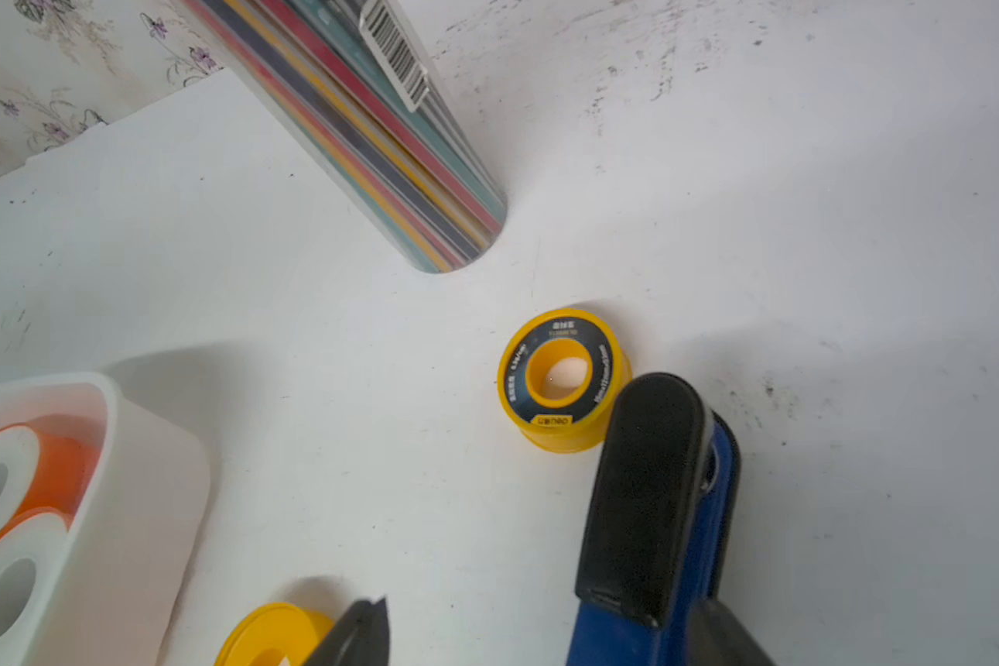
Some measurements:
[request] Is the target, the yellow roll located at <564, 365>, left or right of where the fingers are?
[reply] right
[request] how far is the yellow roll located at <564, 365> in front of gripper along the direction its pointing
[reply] 13 cm
